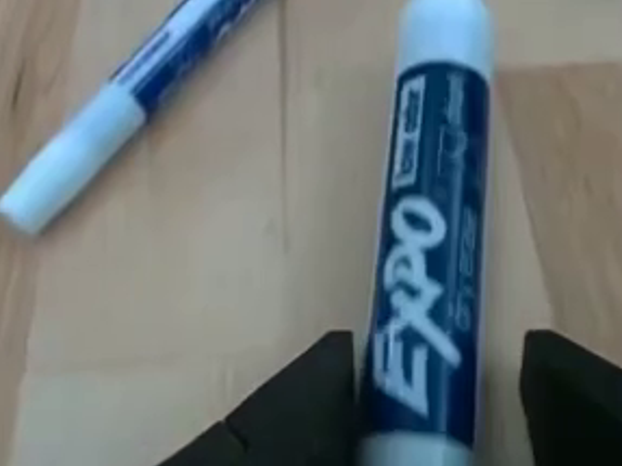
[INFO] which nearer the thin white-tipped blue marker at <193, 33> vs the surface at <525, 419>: surface at <525, 419>
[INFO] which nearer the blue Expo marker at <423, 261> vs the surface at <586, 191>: blue Expo marker at <423, 261>
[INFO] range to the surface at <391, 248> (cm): 10
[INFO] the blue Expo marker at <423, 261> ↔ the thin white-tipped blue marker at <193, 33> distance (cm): 7
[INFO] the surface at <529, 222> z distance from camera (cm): 12
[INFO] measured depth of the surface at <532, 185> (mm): 126
